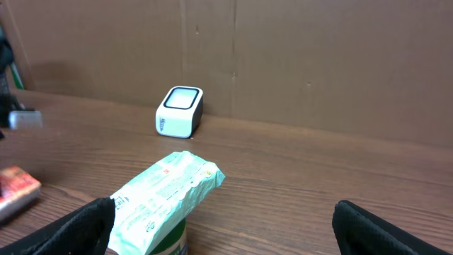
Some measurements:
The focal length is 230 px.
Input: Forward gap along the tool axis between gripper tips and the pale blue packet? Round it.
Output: Looks like 8cm.
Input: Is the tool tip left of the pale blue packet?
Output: No.
